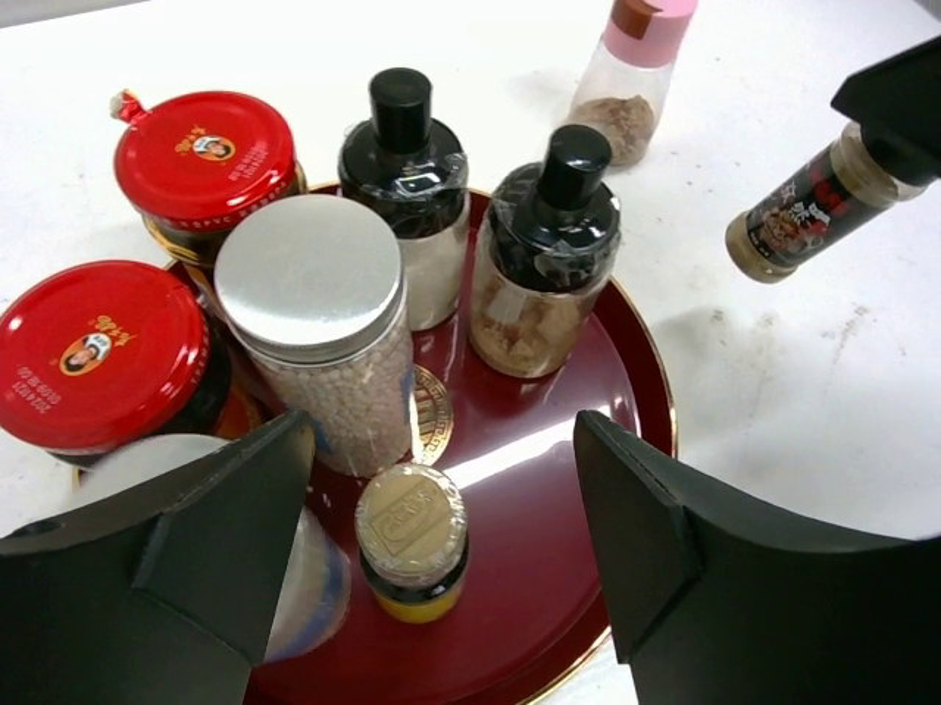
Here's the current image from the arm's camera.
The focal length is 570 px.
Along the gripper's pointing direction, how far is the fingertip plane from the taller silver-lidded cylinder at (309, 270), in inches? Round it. 2
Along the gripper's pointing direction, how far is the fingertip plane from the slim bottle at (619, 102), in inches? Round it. 11
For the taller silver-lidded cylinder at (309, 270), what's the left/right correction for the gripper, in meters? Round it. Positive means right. -0.04
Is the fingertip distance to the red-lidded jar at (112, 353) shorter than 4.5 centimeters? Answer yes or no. No.
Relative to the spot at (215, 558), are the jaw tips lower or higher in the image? Higher.
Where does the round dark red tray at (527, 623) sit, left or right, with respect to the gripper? right
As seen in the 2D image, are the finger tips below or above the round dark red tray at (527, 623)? Above.
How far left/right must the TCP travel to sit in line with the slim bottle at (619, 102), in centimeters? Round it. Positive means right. +11
